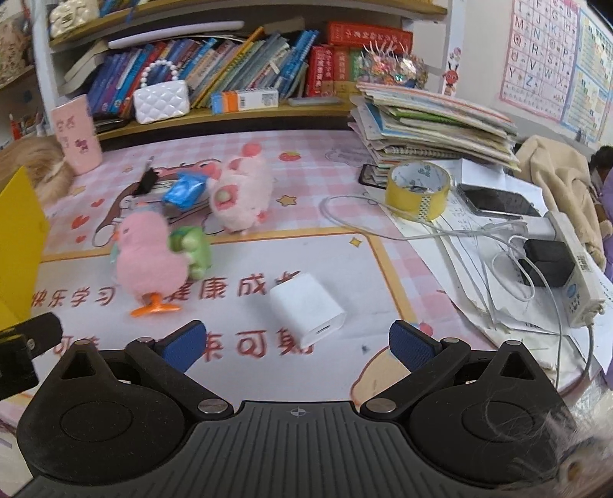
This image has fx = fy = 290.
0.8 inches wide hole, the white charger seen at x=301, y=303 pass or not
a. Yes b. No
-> b
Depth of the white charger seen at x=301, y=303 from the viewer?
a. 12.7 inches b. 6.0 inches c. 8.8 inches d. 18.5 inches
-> c
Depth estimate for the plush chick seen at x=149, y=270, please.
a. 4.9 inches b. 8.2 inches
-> b
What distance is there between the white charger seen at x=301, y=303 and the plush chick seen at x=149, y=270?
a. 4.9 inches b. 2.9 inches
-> a
